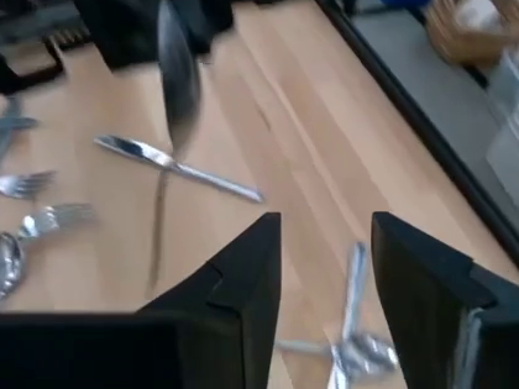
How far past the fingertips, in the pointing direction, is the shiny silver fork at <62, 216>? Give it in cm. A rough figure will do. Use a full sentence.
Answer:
Along the gripper's pointing direction, the shiny silver fork at <62, 216> lies ahead of the fingertips by 28 cm.
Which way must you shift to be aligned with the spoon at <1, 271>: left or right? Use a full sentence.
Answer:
The lateral correction needed for the spoon at <1, 271> is to the left.
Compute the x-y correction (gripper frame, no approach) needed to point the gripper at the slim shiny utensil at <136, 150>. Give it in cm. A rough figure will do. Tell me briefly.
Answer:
The gripper should go 20 cm left and 10 cm down.
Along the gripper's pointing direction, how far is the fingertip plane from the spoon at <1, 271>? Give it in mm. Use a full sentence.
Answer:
The forward distance from the fingertips along the gripper's pointing direction to the spoon at <1, 271> is 227 mm.
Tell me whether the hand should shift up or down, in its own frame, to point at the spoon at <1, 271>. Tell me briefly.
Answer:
Go down.
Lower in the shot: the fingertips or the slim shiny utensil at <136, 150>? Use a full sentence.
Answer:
The fingertips are lower in the shot.
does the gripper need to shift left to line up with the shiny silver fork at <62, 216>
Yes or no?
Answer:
yes
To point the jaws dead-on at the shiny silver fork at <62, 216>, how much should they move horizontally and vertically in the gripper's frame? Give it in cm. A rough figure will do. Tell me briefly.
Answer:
It's 25 cm left and 15 cm down.
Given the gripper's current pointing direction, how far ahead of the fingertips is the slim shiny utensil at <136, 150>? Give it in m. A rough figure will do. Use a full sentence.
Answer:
The approach-axis offset between the TCP and the slim shiny utensil at <136, 150> is 0.37 m.
